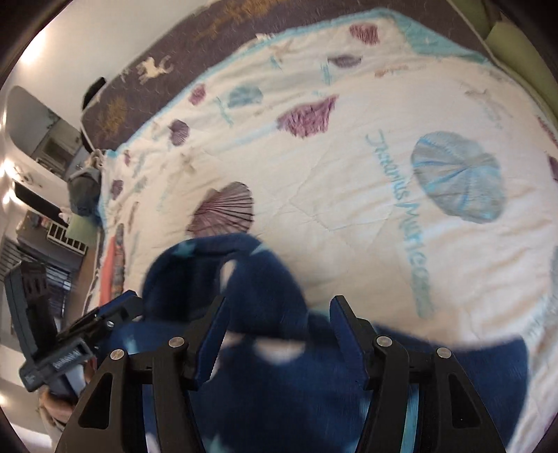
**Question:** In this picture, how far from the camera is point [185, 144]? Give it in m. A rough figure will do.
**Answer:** 0.57 m

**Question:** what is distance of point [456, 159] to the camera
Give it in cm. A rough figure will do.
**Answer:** 14 cm

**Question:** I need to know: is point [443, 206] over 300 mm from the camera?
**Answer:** No

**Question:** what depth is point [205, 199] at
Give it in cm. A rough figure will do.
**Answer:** 28 cm

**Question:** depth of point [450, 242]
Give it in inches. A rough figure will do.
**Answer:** 5 in

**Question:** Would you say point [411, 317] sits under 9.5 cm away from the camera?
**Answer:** No

